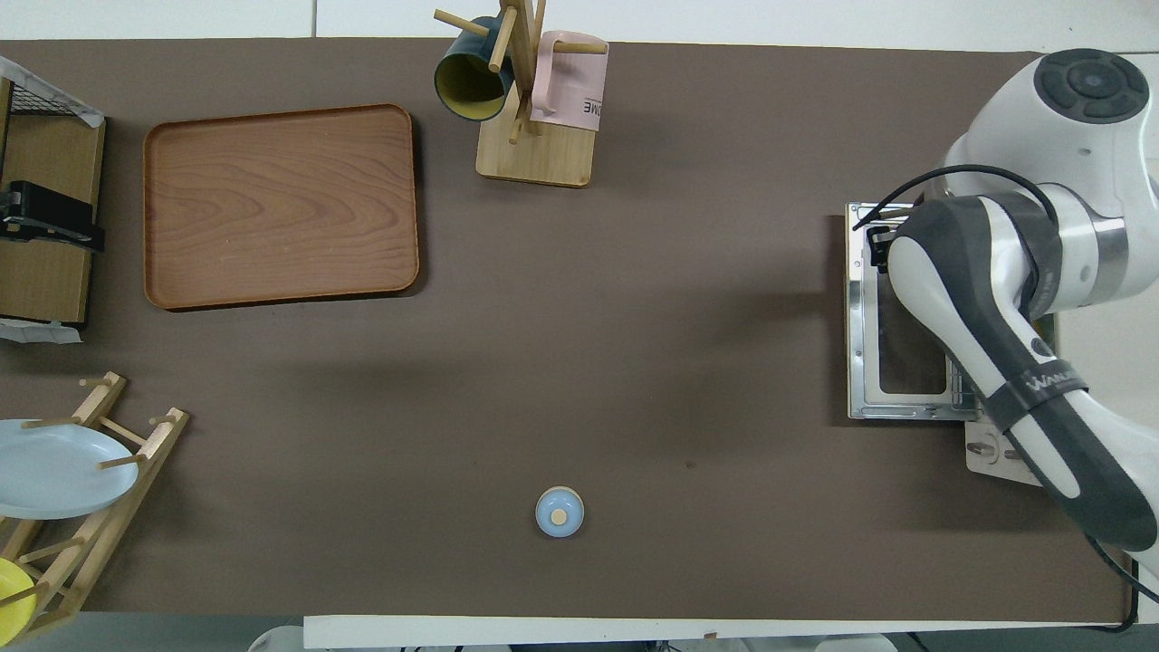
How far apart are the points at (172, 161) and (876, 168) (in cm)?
99.1
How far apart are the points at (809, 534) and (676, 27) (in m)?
0.730
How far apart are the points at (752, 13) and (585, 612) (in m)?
0.865
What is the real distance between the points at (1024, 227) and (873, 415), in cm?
43.7
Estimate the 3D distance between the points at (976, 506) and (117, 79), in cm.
133.6
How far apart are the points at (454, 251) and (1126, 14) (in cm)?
102.0
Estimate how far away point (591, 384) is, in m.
0.847
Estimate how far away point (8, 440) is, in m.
0.744
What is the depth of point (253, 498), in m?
0.823
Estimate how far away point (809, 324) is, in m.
0.851
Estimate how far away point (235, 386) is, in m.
0.842
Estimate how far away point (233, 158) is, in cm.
87.0
